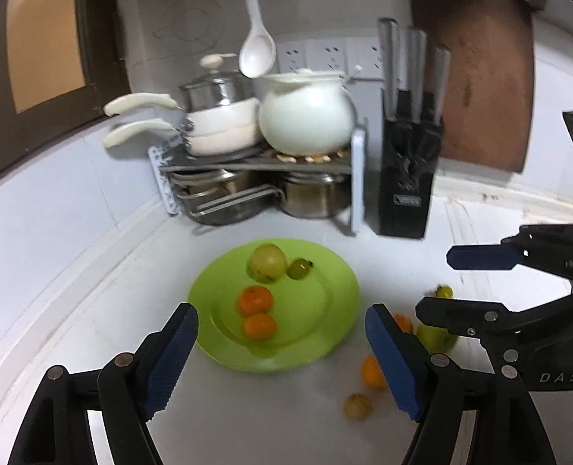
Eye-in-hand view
viewer distance to the counter @ [82, 289]:
36.0 centimeters
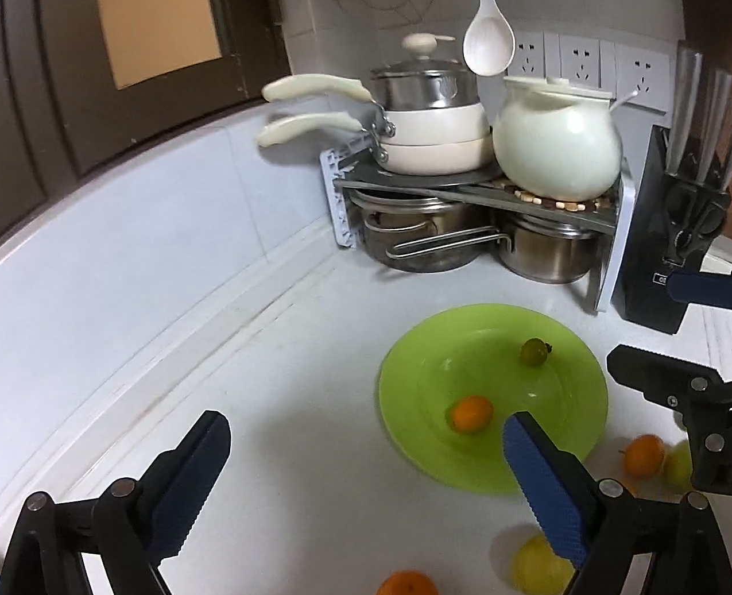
viewer distance to point [159, 155]:
31.4 centimeters
